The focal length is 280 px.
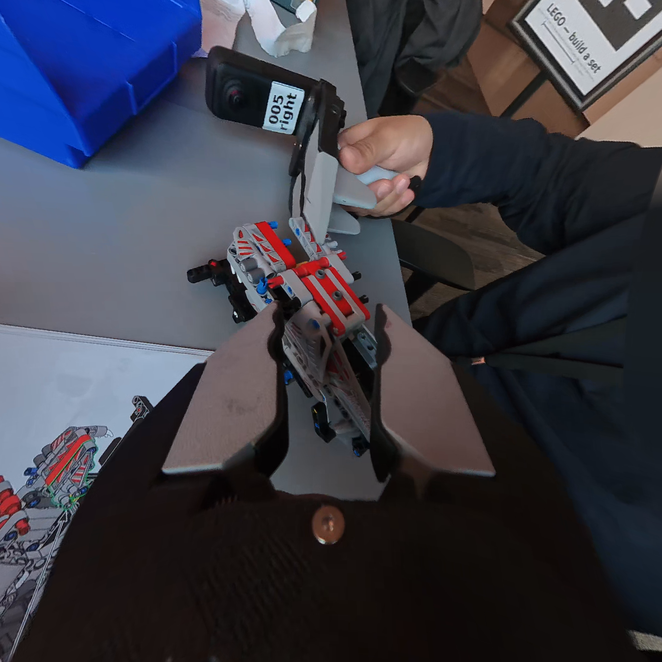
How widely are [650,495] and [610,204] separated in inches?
11.41

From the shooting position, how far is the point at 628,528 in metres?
0.219

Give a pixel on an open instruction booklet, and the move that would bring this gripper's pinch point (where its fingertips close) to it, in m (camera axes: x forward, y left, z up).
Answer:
(71, 412), offset (0.008, 0.150, -0.062)

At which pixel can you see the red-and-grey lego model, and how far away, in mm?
(304, 297), 155 mm

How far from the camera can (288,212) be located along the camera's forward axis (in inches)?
11.28

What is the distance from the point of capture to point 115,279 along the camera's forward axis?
197 millimetres

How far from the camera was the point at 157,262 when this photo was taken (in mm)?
214

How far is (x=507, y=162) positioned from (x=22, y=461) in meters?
0.489

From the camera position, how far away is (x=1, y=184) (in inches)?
7.48

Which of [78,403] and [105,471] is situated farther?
[78,403]

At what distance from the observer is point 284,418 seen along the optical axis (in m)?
0.075

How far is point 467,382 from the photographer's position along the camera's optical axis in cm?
8.5

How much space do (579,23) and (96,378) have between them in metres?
0.958

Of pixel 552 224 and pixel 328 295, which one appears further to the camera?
pixel 552 224

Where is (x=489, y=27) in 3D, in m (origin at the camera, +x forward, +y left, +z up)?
(3.522, -2.013, 3.854)

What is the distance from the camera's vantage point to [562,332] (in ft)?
0.938

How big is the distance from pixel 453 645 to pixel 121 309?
0.755 ft

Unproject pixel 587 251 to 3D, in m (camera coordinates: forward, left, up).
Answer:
(0.299, -0.276, 0.085)

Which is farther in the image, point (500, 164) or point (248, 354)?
point (500, 164)
